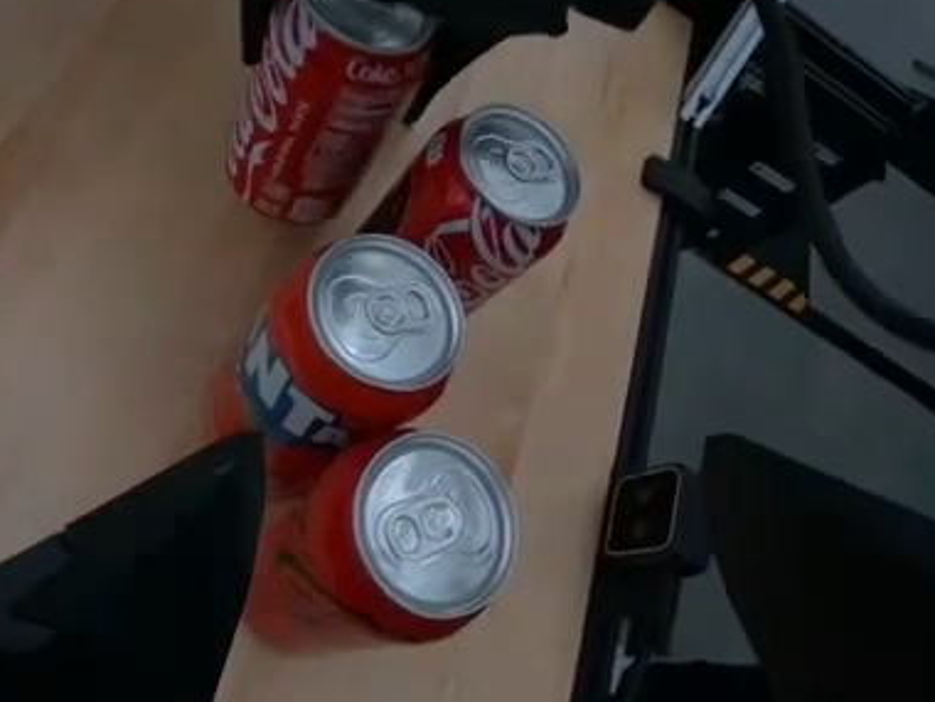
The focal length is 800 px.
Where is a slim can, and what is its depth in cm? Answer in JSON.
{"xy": [478, 205], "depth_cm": 29.3}
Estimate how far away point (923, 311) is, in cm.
219.2
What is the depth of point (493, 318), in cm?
42.8
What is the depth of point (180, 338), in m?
0.349
